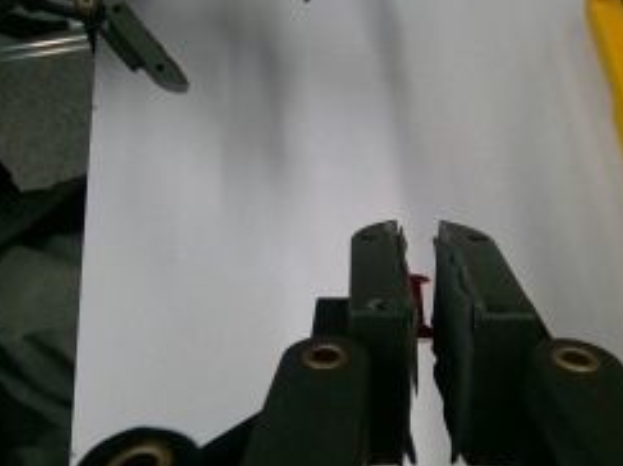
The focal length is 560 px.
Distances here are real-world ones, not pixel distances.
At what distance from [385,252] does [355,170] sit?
22.3 cm

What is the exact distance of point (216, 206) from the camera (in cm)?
31.8

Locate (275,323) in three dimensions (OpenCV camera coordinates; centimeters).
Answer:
(-1.7, 4.6, 28.6)

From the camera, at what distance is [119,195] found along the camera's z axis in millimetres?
332

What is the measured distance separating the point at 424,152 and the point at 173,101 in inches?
6.25

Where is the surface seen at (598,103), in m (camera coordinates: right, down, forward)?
(0.163, -0.074, 0.302)

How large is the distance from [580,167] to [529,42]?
3.53 inches

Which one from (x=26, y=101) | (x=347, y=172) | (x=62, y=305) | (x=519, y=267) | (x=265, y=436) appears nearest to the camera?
(x=265, y=436)

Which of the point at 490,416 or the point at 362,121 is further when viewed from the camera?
the point at 362,121

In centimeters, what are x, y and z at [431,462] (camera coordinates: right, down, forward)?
(5.4, 10.3, 24.7)

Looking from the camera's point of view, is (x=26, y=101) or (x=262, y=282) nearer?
(x=262, y=282)

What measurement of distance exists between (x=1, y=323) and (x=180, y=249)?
6.71 inches

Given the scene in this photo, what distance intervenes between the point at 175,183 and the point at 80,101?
103.6 cm

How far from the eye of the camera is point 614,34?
0.29 m

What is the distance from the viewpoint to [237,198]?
31.8cm

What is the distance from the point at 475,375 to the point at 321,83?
0.29 meters

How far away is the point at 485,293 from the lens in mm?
76

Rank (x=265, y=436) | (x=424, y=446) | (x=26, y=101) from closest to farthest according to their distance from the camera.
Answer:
(x=265, y=436) → (x=424, y=446) → (x=26, y=101)

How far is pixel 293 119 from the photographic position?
332mm

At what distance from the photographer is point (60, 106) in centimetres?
124.5

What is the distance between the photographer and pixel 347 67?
0.34 m

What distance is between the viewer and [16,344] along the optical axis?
39.1 cm
